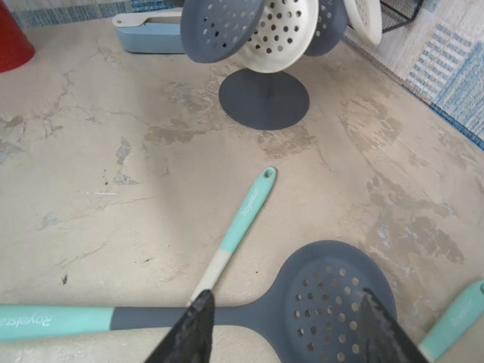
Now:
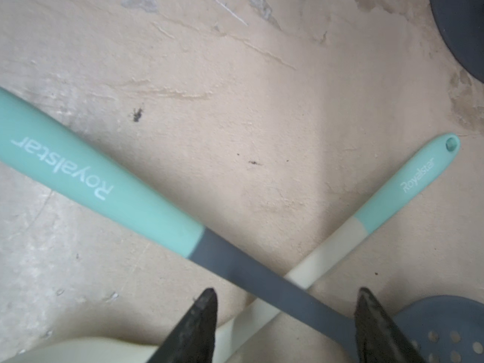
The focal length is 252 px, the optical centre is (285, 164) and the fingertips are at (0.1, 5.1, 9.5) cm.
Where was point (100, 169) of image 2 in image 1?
[43, 311]
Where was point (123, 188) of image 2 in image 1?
[58, 313]
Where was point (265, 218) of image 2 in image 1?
[166, 286]
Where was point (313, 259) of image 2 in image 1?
[198, 287]
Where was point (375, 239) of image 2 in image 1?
[246, 252]
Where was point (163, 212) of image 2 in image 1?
[86, 313]
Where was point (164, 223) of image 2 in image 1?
[89, 318]
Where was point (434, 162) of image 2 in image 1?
[258, 188]
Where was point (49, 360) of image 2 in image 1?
out of view
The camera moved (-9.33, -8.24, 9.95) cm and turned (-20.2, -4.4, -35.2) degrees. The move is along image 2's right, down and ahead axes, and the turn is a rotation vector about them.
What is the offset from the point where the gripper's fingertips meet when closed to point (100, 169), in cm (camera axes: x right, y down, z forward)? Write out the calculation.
Match in image 1: (43, 311)
Lens distortion: small, but non-square pixels can throw off triangulation
Depth by eye ≈ 10.2 cm
Right of the camera = (x − centre x) × depth / focal length = (100 − 285) × 10.2 / 252 = -7.5 cm
Down from the camera = (y − centre y) × depth / focal length = (169 − 164) × 10.2 / 252 = 0.2 cm
Offset = (right, down, depth) − fingertips = (-7.5, 0.2, 10.2) − (0.1, 5.1, 9.5) = (-7.6, -4.9, 0.7) cm
Between the fingers? no
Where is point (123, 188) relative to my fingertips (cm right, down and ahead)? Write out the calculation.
Match in image 1: (58, 313)
Lens distortion: small, but non-square pixels can throw off triangulation
Depth by eye ≈ 10.4 cm
Right of the camera = (x − centre x) × depth / focal length = (123 − 285) × 10.4 / 252 = -6.7 cm
Down from the camera = (y − centre y) × depth / focal length = (188 − 164) × 10.4 / 252 = 1.0 cm
Offset = (right, down, depth) − fingertips = (-6.7, 1.0, 10.4) − (0.1, 5.1, 9.5) = (-6.8, -4.1, 0.9) cm
Between the fingers? no
